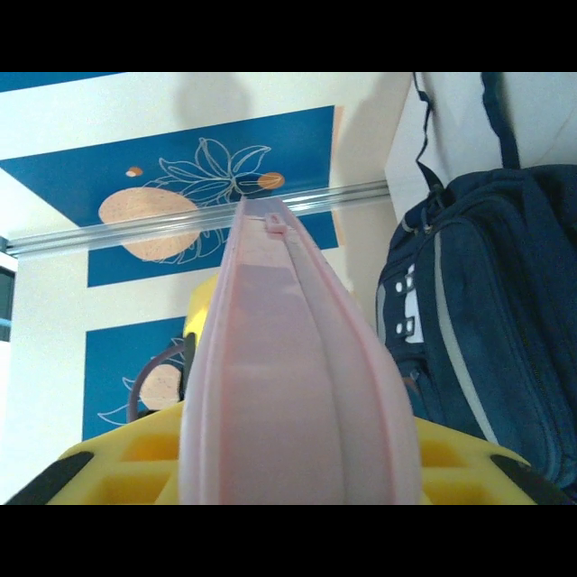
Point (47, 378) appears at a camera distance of 79.7 cm.
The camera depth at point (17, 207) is 74.1 cm.
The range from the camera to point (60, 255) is 87.5 cm.
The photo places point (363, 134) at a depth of 69.0 cm.
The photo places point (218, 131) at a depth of 63.1 cm.
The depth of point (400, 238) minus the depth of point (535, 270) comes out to 29.5 cm.
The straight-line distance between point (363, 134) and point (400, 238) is 27.3 cm.
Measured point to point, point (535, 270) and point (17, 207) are 90.7 cm apart.
